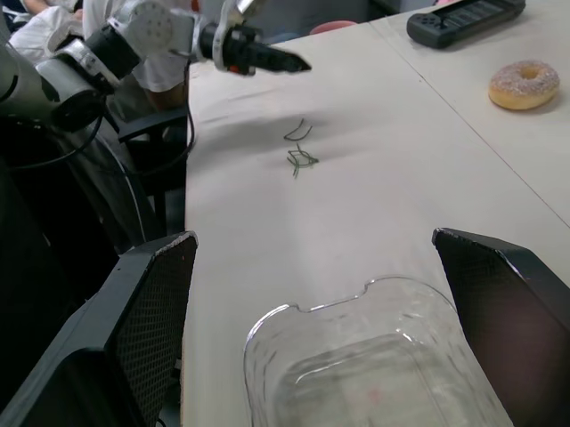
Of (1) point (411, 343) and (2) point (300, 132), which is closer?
(1) point (411, 343)

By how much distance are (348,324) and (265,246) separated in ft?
0.412

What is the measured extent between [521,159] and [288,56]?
314mm

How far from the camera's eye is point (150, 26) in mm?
425

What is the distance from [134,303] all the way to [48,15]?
129.9cm

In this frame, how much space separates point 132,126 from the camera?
849 millimetres

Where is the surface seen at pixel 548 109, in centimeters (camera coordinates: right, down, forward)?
(34.1, -13.6, 45.1)

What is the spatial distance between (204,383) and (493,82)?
51.4 centimetres

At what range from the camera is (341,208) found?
40.3 centimetres

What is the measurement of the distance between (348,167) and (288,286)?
0.599 feet

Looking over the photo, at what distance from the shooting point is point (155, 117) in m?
0.853

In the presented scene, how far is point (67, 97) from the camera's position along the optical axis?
0.393m

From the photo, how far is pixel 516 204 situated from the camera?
36.4cm

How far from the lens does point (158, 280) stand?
7.2 centimetres

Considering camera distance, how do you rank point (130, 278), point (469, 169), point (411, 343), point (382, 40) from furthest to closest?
point (382, 40) → point (469, 169) → point (411, 343) → point (130, 278)

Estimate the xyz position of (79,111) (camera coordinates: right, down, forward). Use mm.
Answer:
(-250, -122, 412)

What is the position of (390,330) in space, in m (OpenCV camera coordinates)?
(0.089, 0.102, 0.301)

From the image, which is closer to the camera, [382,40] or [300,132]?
[300,132]

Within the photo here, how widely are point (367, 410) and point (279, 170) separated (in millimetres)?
300

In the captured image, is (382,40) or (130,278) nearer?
(130,278)

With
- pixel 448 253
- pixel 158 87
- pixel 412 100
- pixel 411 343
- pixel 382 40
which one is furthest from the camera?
pixel 158 87

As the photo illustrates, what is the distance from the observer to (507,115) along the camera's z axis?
0.460m

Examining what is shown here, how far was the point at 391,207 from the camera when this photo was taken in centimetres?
39.1
